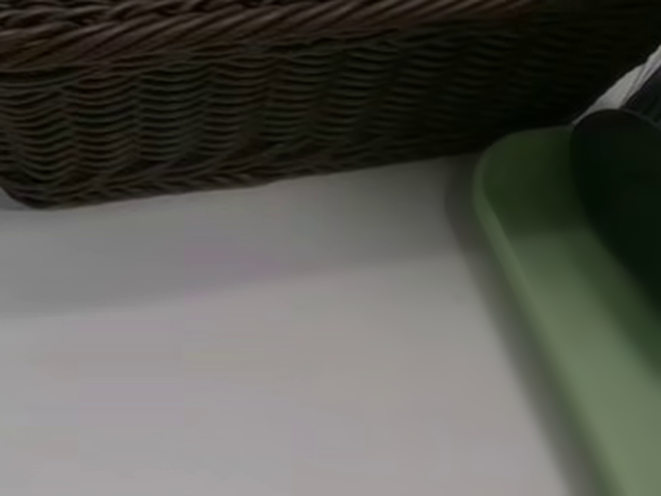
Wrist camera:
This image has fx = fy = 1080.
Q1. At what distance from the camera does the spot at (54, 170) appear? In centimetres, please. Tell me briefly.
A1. Looks like 36.3 cm.

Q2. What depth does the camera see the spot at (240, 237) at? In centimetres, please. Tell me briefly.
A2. It's about 38.7 cm away.

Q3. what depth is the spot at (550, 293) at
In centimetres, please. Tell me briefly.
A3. 38.4 cm from the camera.

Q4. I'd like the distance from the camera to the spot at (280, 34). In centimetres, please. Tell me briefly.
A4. 31.0 cm from the camera.

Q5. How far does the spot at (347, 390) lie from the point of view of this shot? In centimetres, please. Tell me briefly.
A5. I'd estimate 34.7 cm.

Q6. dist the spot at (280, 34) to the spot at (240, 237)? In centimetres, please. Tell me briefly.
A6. About 9.7 cm apart.

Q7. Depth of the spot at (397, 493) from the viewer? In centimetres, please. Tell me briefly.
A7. Estimated at 32.2 cm.

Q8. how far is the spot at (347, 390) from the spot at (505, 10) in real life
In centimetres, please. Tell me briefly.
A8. Approximately 12.3 cm.

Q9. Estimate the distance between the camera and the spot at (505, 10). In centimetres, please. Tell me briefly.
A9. 33.2 cm or so.

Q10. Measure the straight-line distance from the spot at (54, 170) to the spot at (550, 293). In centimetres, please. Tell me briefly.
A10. They're about 17.5 cm apart.

